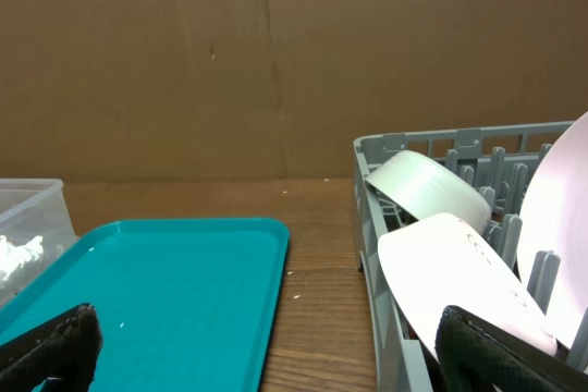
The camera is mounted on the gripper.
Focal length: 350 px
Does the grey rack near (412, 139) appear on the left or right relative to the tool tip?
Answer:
right
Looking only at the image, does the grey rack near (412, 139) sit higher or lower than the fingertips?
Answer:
higher
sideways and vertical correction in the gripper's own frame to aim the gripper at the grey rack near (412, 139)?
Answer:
right: 0.193 m, down: 0.059 m
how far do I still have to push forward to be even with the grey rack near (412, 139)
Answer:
0.392 m
